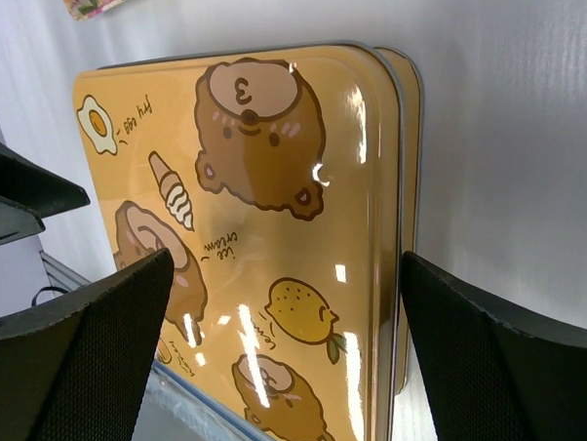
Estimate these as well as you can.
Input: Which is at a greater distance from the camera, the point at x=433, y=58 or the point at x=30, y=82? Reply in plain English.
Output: I think the point at x=30, y=82.
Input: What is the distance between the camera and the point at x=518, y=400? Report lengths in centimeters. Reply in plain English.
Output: About 7.4 centimeters.
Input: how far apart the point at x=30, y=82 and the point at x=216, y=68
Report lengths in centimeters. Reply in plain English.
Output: Close to 43.8 centimeters.
